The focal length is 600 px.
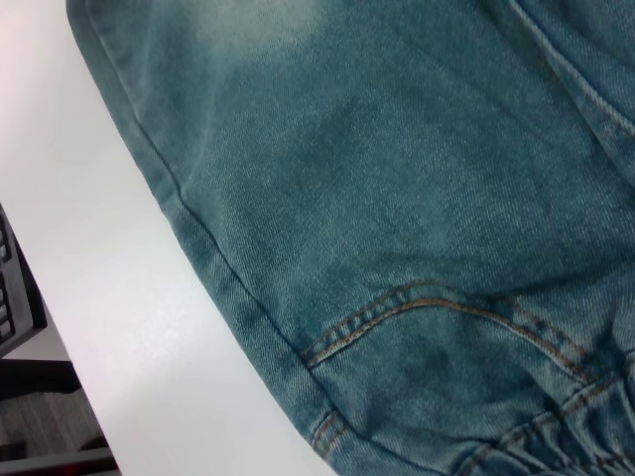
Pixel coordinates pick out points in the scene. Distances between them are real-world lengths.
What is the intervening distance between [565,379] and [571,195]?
6.6 centimetres

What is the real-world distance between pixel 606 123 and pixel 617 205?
31 millimetres

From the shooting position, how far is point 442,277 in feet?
0.789

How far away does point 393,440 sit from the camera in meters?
0.240

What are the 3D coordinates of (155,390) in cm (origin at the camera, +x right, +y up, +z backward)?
(-8.4, -7.5, -30.2)

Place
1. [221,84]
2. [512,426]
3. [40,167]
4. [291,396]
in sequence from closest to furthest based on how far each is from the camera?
1. [512,426]
2. [291,396]
3. [221,84]
4. [40,167]

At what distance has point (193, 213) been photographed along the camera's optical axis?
0.306 m

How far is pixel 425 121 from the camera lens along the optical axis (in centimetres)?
25.8

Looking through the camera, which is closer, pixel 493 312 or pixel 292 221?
pixel 493 312

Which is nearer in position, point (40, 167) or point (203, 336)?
point (203, 336)

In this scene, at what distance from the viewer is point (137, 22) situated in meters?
0.359

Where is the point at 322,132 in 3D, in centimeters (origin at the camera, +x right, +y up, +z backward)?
(-0.1, 5.0, -27.8)

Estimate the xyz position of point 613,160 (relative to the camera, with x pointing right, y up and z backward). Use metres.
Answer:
(0.104, 0.029, -0.219)

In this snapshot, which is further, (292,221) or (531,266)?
(292,221)

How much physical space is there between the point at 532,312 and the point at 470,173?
0.197 feet

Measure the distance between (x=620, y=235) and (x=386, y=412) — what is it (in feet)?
0.360

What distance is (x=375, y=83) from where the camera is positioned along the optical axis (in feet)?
0.892

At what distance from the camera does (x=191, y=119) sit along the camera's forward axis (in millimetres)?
319

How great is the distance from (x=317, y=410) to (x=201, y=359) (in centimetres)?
7.0

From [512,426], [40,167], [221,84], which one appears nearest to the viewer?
[512,426]

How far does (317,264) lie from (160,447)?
12.1 centimetres

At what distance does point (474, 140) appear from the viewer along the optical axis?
9.67 inches

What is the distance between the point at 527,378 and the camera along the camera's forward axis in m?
0.220
